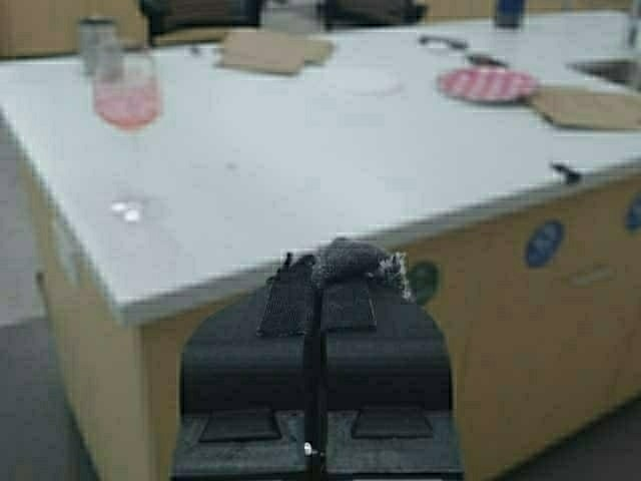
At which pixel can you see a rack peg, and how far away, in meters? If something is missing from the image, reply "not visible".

not visible

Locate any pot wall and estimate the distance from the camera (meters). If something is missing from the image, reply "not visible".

not visible

